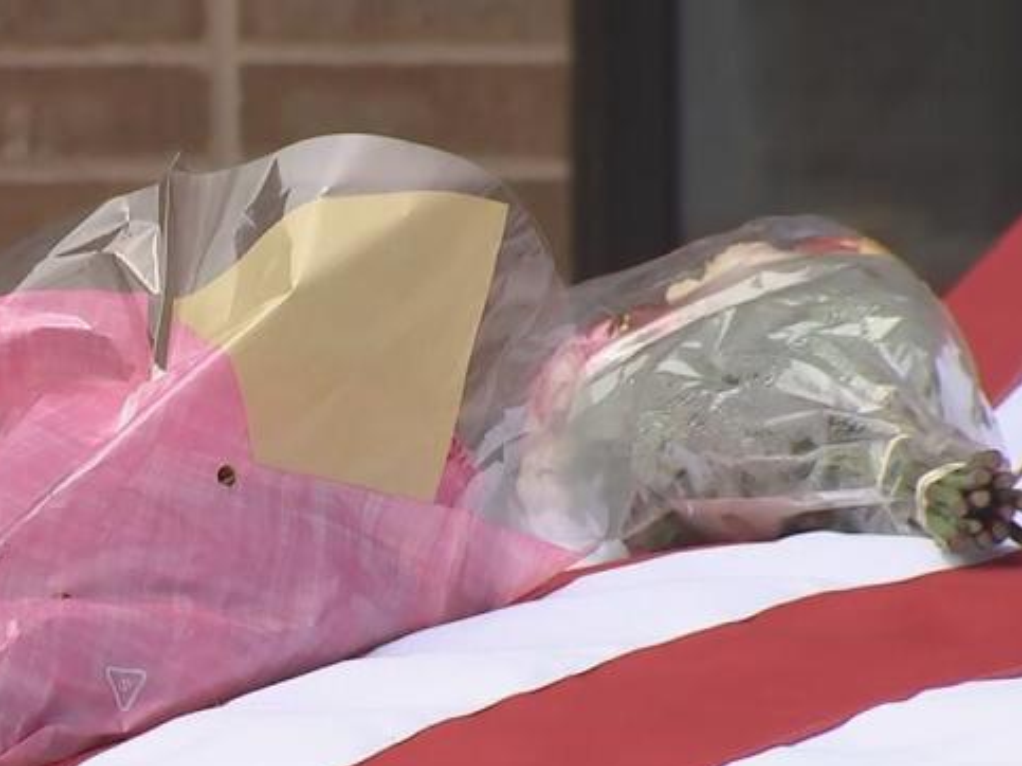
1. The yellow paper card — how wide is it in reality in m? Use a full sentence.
The estimated width of the yellow paper card is 0.13 meters.
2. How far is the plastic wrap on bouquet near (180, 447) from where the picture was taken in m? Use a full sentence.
The camera depth at the plastic wrap on bouquet near (180, 447) is 1.64 meters.
